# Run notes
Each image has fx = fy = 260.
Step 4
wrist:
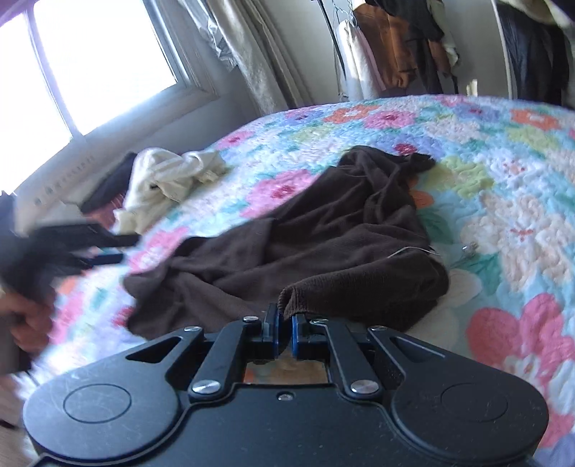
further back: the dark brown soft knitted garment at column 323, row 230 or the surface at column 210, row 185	surface at column 210, row 185
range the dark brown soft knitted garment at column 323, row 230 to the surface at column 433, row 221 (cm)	14
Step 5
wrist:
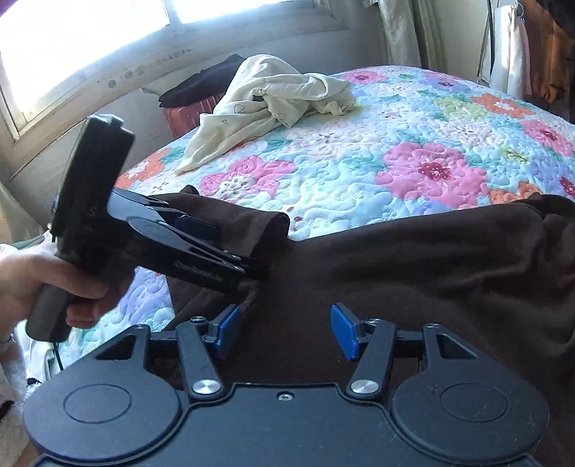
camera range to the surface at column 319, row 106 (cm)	49
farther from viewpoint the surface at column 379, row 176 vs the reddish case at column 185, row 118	reddish case at column 185, row 118
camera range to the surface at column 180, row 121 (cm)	66
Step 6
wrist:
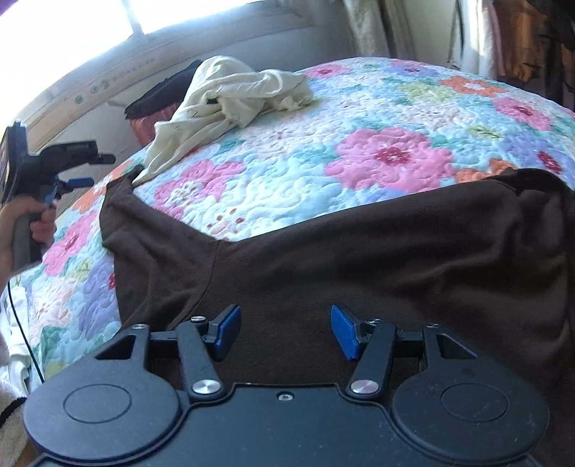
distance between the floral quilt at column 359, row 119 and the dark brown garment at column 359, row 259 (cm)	30
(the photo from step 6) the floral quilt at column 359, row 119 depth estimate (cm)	38
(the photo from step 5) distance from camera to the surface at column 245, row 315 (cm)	22
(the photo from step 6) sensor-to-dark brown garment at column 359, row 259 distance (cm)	18
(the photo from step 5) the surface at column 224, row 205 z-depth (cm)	31
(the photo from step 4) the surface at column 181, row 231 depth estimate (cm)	50
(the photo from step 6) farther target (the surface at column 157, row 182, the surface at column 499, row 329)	surface at column 157, row 182
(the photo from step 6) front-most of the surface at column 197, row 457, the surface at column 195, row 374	surface at column 197, row 457
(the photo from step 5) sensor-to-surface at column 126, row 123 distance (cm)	78
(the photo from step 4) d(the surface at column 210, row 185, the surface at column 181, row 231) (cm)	18
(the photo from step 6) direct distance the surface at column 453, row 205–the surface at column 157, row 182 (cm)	43
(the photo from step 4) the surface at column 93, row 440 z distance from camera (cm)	3
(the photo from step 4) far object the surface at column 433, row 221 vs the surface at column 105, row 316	surface at column 105, row 316
